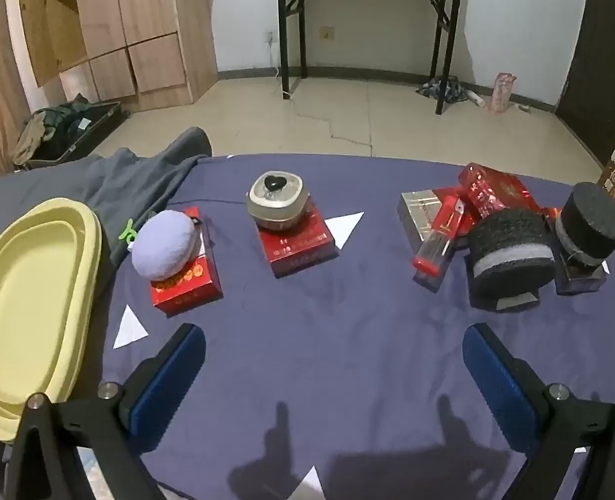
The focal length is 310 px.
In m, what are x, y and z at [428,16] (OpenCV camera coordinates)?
(0.673, -1.345, 1.267)

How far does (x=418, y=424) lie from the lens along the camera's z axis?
6.70 inches

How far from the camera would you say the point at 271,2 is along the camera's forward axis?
1347 millimetres

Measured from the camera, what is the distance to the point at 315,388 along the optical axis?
191mm

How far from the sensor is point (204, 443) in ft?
0.55

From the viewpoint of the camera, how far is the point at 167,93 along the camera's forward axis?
1.48 m

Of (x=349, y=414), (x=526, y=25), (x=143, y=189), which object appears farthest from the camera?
(x=526, y=25)

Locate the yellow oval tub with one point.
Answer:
(23, 303)

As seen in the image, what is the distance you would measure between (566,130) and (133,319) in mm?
2286

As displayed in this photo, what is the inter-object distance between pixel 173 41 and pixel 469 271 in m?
1.73

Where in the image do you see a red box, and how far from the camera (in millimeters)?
(187, 286), 198 millimeters

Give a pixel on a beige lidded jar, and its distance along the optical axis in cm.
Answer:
[279,201], 21.7 cm

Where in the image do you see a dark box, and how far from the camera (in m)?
(579, 277), 0.191 m

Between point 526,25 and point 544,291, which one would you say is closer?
point 544,291

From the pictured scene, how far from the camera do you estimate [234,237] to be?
264 millimetres

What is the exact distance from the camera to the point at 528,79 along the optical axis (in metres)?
1.36

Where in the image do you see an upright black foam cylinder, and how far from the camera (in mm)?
(589,221), 167 mm

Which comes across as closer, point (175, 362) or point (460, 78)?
point (175, 362)

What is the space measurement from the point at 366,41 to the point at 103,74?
1647 millimetres

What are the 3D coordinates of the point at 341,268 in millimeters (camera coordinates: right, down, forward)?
(27, 15, 240)

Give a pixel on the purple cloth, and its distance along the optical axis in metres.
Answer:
(361, 349), 0.204 metres

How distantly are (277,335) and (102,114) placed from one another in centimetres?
184.2

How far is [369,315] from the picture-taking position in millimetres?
217
